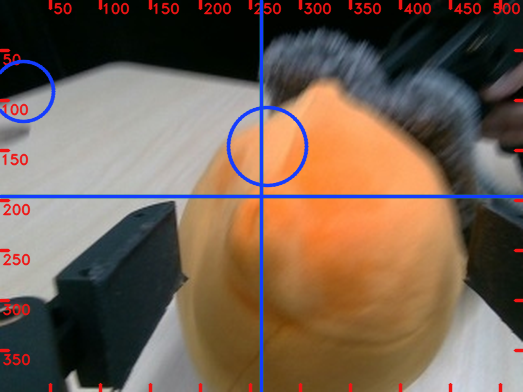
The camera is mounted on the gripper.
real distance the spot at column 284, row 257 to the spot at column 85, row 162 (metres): 0.311
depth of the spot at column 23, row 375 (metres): 0.052
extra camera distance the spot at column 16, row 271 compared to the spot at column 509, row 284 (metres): 0.165
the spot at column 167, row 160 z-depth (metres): 0.349
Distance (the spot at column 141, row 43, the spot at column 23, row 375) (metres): 1.221
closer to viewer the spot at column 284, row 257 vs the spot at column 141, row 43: spot at column 284, row 257
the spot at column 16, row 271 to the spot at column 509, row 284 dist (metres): 0.271
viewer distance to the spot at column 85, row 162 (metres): 0.350
